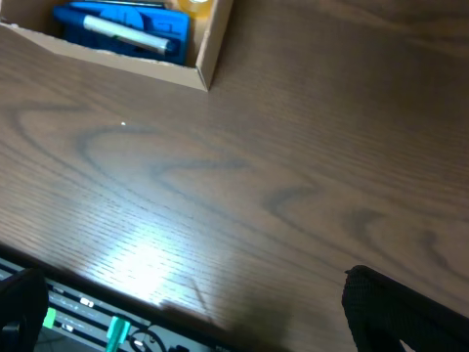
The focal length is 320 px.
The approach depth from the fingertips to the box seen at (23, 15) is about 26.8 centimeters.
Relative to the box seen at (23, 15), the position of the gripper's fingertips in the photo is lower.
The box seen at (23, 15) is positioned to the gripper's left.
